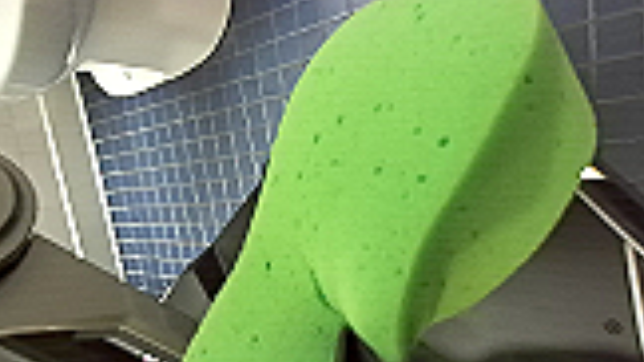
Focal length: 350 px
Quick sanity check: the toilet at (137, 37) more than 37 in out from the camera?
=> no
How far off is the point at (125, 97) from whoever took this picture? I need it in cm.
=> 93.8 cm
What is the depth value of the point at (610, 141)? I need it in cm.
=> 45.9 cm
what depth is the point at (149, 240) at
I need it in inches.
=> 39.8 in
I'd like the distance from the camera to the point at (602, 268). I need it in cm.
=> 23.0 cm
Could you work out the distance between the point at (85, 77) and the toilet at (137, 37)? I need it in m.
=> 0.542 m
